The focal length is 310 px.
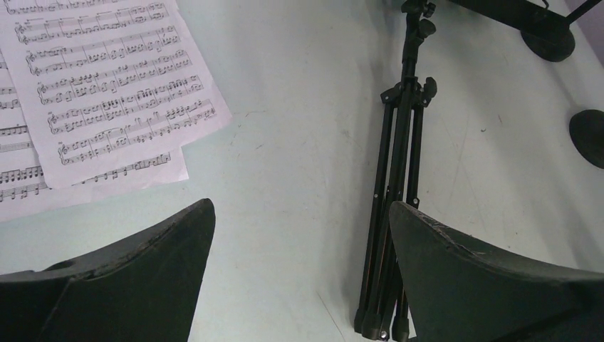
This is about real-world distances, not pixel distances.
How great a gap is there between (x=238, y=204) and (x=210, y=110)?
0.124 m

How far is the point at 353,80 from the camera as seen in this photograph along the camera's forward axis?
0.462 meters

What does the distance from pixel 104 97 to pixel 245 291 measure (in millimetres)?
284

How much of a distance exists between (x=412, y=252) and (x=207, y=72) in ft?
1.216

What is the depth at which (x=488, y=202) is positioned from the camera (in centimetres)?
44.4

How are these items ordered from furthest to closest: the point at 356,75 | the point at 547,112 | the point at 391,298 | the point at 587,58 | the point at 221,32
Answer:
the point at 587,58
the point at 547,112
the point at 356,75
the point at 221,32
the point at 391,298

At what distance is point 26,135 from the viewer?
0.333m

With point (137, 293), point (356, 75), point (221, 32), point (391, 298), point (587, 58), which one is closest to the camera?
point (137, 293)

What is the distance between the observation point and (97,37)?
0.389 meters

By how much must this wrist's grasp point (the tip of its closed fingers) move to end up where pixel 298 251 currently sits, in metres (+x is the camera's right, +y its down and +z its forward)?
(-0.004, 0.075, 0.210)

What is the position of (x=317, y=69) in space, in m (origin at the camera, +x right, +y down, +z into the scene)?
(0.020, -0.152, 0.453)

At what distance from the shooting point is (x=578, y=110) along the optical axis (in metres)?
0.557

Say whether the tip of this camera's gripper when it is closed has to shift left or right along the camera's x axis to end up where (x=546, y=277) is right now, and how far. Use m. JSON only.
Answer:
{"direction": "right", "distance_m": 0.047}

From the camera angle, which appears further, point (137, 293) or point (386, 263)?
point (386, 263)

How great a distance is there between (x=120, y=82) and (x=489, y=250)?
0.426 meters

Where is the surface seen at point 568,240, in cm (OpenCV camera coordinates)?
(39.6, 10.3, 45.4)

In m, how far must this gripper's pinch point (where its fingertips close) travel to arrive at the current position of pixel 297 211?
0.228

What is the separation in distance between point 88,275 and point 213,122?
32.8cm

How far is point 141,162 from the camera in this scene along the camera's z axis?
35.1 centimetres

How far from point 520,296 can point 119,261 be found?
3.64 inches

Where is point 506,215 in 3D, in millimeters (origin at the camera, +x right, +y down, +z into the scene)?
(297, 64, 444)

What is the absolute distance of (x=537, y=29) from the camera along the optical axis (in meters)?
0.438

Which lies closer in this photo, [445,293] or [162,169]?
[445,293]

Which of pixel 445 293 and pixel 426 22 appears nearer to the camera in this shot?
pixel 445 293

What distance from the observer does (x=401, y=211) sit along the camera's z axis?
133 mm

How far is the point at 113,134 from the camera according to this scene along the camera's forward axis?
354 mm

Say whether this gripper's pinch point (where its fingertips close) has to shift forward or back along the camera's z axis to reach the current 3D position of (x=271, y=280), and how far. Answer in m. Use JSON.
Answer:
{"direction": "forward", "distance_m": 0.192}
